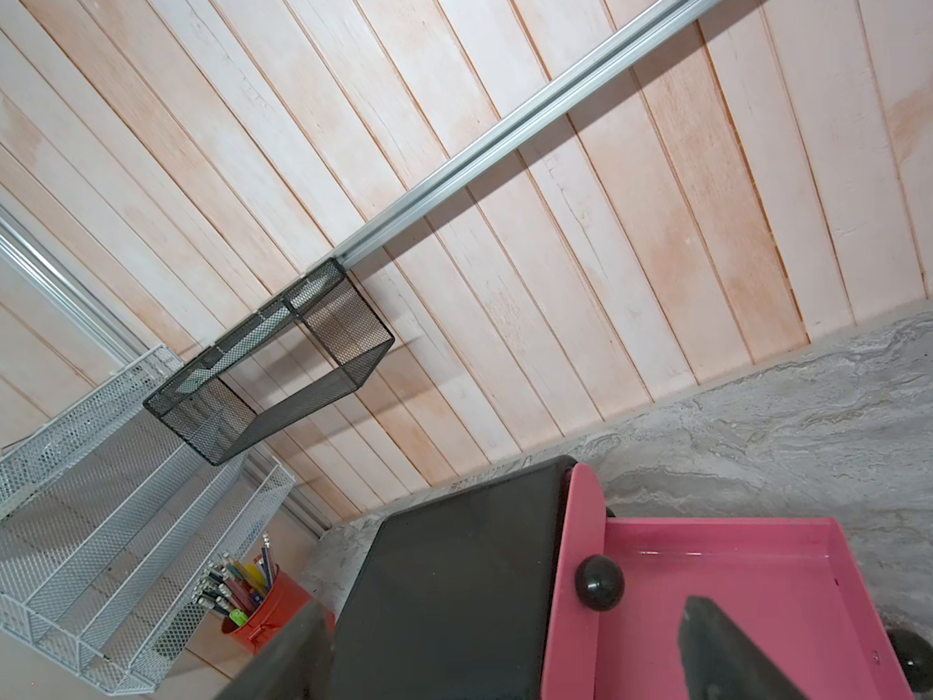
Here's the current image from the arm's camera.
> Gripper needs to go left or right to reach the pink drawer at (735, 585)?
right
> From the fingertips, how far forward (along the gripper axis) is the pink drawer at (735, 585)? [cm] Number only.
18.7
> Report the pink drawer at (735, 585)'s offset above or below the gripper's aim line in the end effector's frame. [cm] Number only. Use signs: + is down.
21.5
